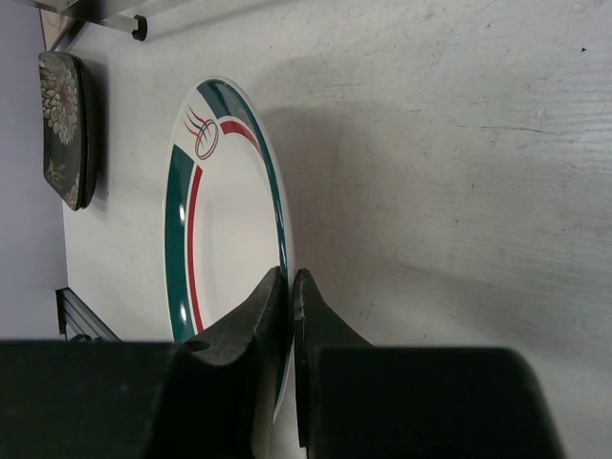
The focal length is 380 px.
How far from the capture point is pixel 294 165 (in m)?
0.249

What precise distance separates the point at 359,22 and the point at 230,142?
95 mm

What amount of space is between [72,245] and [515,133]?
0.733m

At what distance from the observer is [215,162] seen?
22.5 centimetres

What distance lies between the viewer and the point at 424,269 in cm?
19.0

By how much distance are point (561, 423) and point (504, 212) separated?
90 mm

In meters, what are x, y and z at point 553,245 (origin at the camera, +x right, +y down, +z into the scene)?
(0.099, 0.004, 0.149)

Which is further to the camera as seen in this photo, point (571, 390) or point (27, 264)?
point (27, 264)

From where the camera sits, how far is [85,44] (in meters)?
0.510

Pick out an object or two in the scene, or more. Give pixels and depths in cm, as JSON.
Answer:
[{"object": "plate", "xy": [225, 240], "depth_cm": 23.3}]

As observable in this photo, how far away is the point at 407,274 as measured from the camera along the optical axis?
0.197 metres

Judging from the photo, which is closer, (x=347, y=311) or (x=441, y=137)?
(x=441, y=137)

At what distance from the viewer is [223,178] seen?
0.730ft

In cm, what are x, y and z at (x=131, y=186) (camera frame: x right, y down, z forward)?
(-21.1, -5.8, 45.0)

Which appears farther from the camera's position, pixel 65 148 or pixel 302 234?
pixel 65 148

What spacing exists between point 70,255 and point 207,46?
1.848 ft

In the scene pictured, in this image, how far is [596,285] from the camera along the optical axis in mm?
139

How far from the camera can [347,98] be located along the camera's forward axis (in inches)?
8.34
